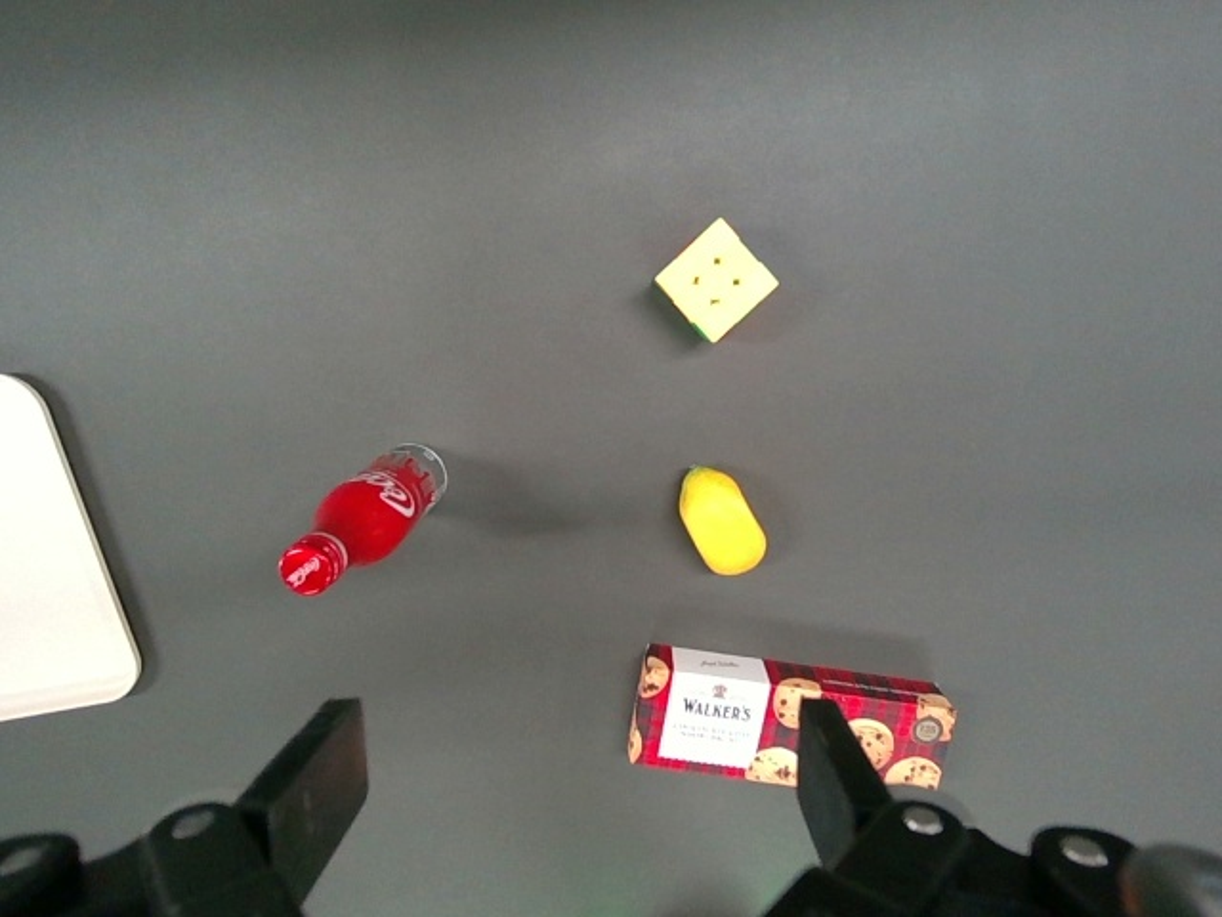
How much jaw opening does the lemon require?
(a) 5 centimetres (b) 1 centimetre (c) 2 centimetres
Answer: a
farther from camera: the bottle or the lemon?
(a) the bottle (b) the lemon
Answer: b
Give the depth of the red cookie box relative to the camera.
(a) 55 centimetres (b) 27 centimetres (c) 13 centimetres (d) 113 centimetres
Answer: a
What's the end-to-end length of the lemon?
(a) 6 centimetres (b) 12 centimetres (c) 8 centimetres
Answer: c
